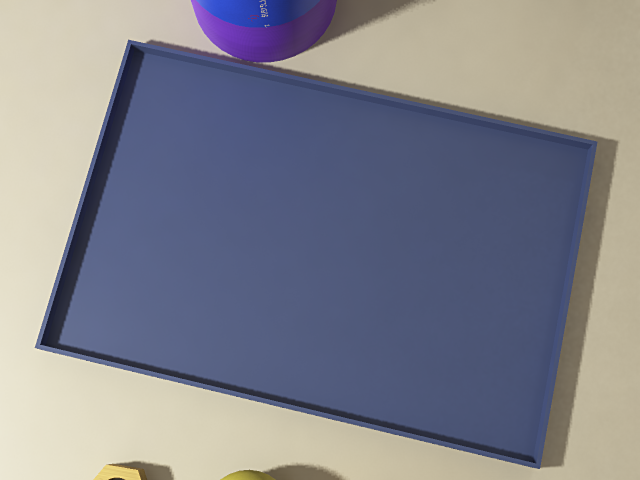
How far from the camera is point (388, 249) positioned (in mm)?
429

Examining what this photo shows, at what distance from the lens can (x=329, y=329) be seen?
0.421m

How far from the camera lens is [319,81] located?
440 mm

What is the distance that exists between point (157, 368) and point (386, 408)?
110 mm

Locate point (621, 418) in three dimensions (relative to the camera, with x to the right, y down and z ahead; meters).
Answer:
(0.142, 0.084, 0.414)

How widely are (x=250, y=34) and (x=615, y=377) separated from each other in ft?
0.785

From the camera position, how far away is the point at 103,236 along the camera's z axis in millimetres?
432

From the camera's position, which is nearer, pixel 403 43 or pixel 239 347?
pixel 239 347

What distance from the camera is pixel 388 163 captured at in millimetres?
439

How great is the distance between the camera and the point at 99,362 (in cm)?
41.0

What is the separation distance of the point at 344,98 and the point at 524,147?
94 mm

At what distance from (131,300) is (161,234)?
35 mm

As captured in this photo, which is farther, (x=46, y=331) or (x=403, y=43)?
(x=403, y=43)

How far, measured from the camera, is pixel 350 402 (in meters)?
0.413

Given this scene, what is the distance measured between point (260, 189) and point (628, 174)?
0.184 metres

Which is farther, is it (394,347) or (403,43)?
(403,43)

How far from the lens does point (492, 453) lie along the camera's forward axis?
400mm

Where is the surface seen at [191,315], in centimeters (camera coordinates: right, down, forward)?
(-6.2, 3.6, 42.3)

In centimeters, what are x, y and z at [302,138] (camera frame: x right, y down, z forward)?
(-0.9, -5.1, 44.2)

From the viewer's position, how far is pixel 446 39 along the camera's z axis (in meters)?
0.456
